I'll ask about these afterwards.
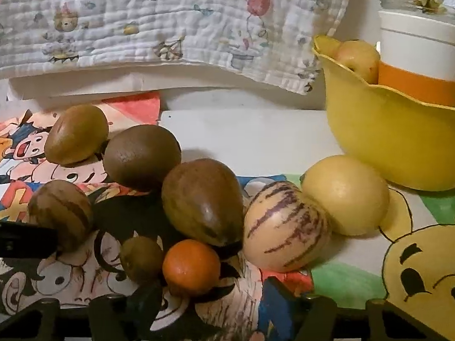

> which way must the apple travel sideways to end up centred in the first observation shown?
left
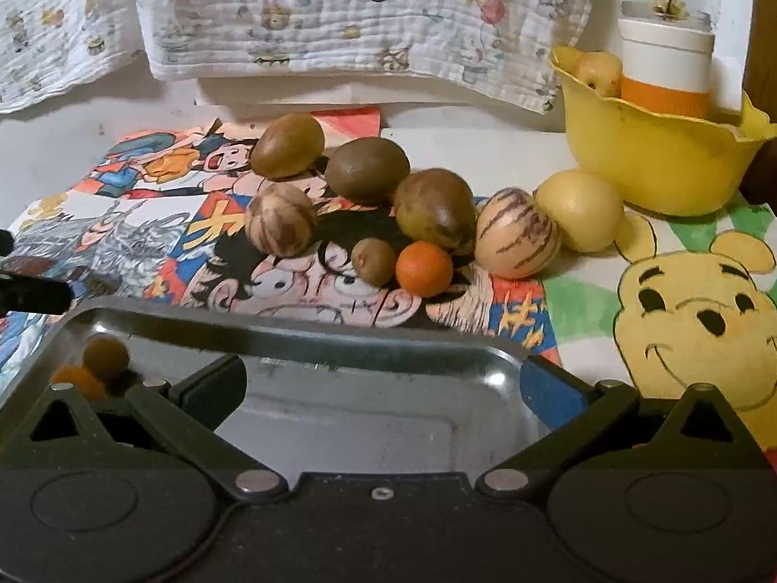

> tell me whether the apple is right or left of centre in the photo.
right
